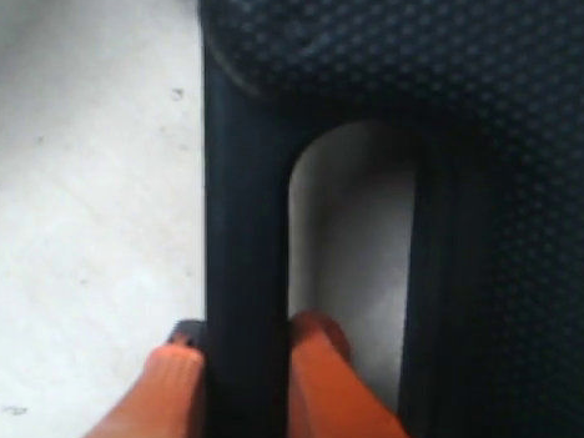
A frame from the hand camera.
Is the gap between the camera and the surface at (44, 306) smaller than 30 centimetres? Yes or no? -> Yes
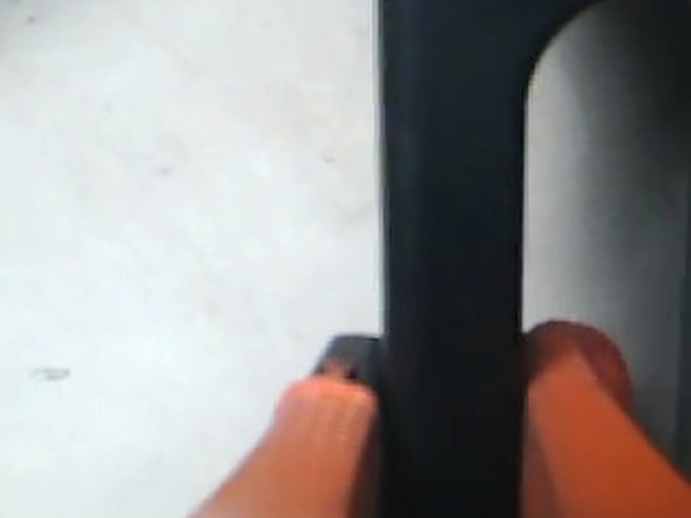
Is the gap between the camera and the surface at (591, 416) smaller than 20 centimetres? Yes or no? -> Yes
